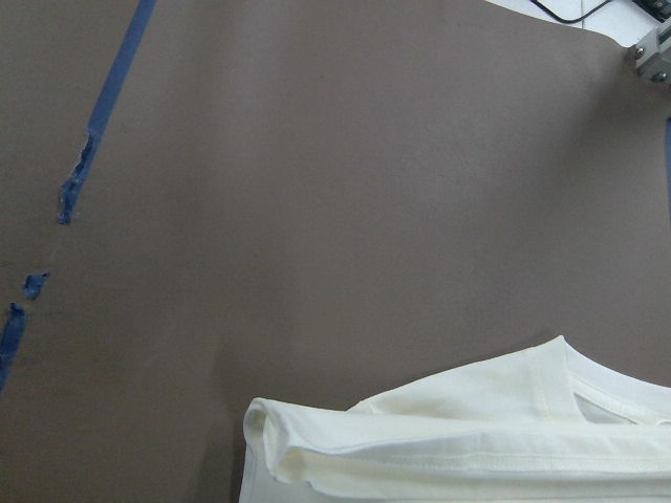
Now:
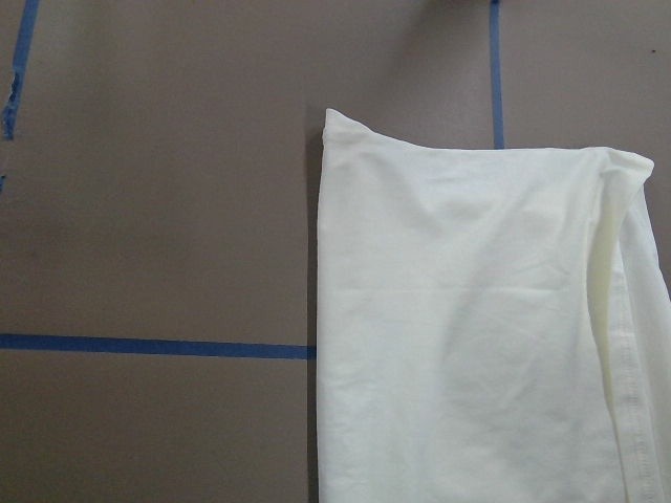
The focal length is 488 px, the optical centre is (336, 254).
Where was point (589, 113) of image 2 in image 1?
out of view
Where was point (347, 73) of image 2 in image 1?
[499, 187]
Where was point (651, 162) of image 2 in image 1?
out of view
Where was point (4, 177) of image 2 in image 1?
[47, 275]
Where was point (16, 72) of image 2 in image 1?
[90, 136]
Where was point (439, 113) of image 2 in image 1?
[609, 250]
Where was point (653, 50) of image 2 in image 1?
out of view
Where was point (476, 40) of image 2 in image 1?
[650, 163]
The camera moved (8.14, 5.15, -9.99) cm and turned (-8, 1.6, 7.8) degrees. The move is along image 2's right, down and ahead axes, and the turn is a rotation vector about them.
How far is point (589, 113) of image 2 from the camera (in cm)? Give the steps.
Same point in image 1: out of view, so can't triangulate
Depth ~ 47.2 cm
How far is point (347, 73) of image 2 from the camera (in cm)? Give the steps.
Same point in image 1: (499, 187)
Lens distortion: small
With the camera's turn undone = (499, 187) rotated by (8, -1.6, -7.8) degrees = (474, 95)
Shift in x = 474 - 347 = 127 px
Pixels from centre = 474 - 336 = 138 px
Depth = (focal length * move right - pixels from centre * move ahead) / shift = (488 * 8.14 - 138 * (-9.99)) / 127 = (3972.32 - (-1378.62)) / 127 = 5350.94 / 127 = 42.1 cm
